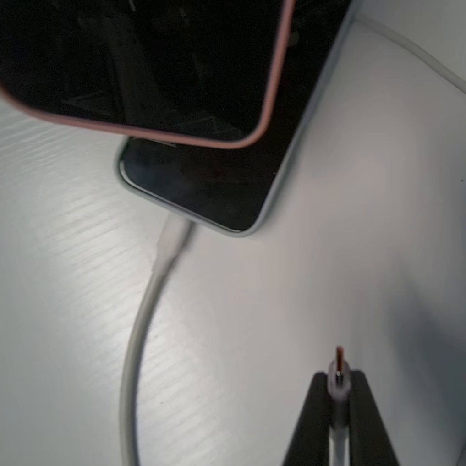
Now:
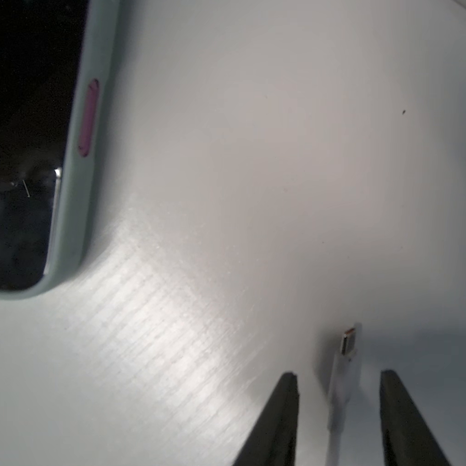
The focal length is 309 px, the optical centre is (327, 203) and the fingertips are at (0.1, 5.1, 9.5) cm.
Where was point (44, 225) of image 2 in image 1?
[258, 199]
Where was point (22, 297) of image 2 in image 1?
[233, 236]
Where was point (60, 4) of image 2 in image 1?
[297, 83]
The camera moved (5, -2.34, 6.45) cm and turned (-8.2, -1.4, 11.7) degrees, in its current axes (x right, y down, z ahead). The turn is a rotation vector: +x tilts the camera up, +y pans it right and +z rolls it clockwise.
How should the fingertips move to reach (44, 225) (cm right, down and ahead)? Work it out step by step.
Match in image 1: (258, 199)
Lens distortion: small
Without the rotation = (258, 199) rotated by (8.2, 1.4, -11.7) degrees = (261, 168)
Parallax in x = 261 - 44 = 217 px
Pixels from centre = 261 - 327 = -66 px
Depth = (focal length · move right - pixels from centre · move ahead) / parallax = (309 · 5 - (-66) · 6.45) / 217 = (1545 - (-425.7)) / 217 = 1970.7 / 217 = 9.1 cm
Right of the camera = (x - centre x) · depth / focal length = (44 - 327) · 9.1 / 309 = -8.3 cm
Down from the camera = (y - centre y) · depth / focal length = (225 - 203) · 9.1 / 309 = 0.6 cm
From the fingertips = (right, down, depth) - fingertips = (-8.3, 0.6, 9.1) - (0.1, 5.1, 9.5) = (-8.4, -4.5, -0.4) cm
Between the fingers? no
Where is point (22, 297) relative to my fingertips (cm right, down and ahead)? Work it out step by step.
Match in image 1: (233, 236)
Lens distortion: small
Without the rotation = (233, 236) rotated by (8.2, 1.4, -11.7) degrees = (246, 209)
Parallax in x = 246 - 22 = 224 px
Pixels from centre = 246 - 327 = -81 px
Depth = (focal length · move right - pixels from centre · move ahead) / parallax = (309 · 5 - (-81) · 6.45) / 224 = (1545 - (-522.45)) / 224 = 2067.45 / 224 = 9.2 cm
Right of the camera ≈ -9.1 cm
Down from the camera ≈ 2.6 cm
From the fingertips = (right, down, depth) - fingertips = (-9.1, 2.6, 9.2) - (0.1, 5.1, 9.5) = (-9.2, -2.5, -0.3) cm
Between the fingers? no
